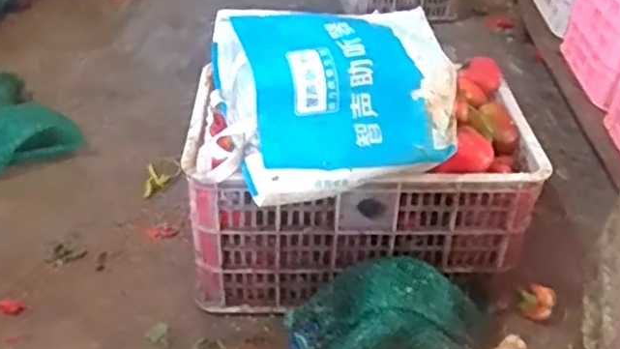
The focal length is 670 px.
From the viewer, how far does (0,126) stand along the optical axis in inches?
53.14

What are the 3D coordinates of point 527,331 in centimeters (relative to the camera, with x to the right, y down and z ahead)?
(35.0, 25.2, 107.4)

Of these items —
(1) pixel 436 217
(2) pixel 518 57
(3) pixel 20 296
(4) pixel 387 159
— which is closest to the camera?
(4) pixel 387 159

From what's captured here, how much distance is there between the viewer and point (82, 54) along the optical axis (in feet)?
6.023

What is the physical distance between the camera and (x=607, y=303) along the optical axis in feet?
3.183

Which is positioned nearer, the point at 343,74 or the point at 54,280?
the point at 343,74

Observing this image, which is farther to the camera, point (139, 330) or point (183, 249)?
point (183, 249)

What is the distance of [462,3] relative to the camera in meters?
2.036

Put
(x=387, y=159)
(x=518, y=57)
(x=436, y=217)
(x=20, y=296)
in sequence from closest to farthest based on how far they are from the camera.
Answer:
1. (x=387, y=159)
2. (x=436, y=217)
3. (x=20, y=296)
4. (x=518, y=57)

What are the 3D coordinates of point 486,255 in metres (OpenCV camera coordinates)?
(0.272, 0.126, 1.033)

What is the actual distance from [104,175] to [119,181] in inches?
1.31

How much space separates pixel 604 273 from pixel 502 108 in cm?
30.4

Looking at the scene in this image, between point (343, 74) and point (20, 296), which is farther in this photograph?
point (20, 296)

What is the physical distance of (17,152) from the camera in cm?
136.7

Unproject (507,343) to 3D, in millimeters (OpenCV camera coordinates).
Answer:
(294, 252, 994)

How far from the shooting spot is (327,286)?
100.5 cm

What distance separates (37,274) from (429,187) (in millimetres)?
682

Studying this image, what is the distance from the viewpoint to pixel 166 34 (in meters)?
1.913

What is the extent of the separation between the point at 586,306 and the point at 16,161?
1108 mm

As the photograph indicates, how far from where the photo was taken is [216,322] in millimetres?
1062

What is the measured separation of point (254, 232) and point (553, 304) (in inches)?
20.09

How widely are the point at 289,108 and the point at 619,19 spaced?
32.57 inches

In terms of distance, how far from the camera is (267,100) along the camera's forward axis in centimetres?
86.0
